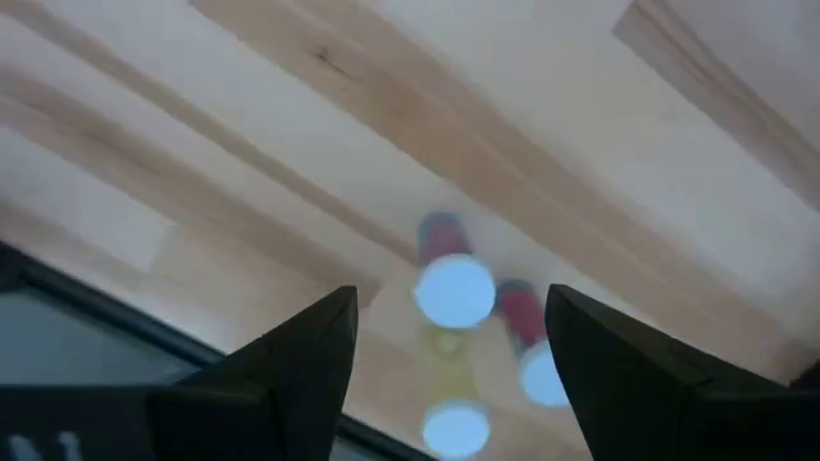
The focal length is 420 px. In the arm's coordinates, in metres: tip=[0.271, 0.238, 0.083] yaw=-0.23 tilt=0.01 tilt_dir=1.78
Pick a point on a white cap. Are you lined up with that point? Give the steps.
White cap: at (454, 292)
Where the gripper would land: (444, 256)
Offset right in the image: about 0.004 m
Offset up in the image: about -0.012 m
Image right, in the arm's axes = (cos(yaw), sin(yaw)) = (cos(-0.23), sin(-0.23)) = (0.974, -0.228)
Image up, in the arm's axes = (-sin(yaw), cos(yaw)) = (0.228, 0.974)
Move = offset right * image right + offset up * image up = 0.004 * (0.974, -0.228) + (-0.012) * (0.228, 0.974) = (0.001, -0.013) m
Target = tip + move = (0.271, 0.238) + (0.001, -0.013) = (0.272, 0.225) m
Distance to move = sqrt(0.001^2 + (-0.013)^2) = 0.013 m
Lined up (within 0.02 m)? 0.013 < 0.02, so yes
